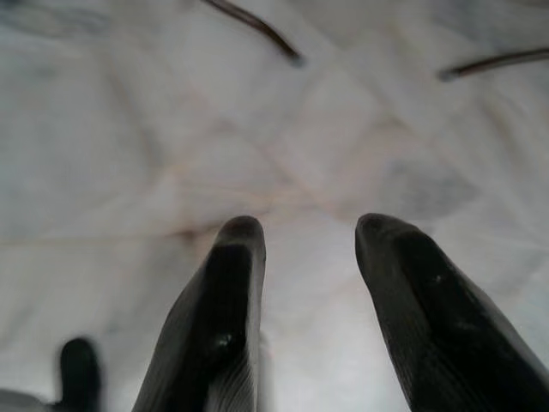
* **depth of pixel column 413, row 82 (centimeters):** 78.6
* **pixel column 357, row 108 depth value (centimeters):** 77.0
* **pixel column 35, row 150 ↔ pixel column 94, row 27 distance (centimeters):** 30.3
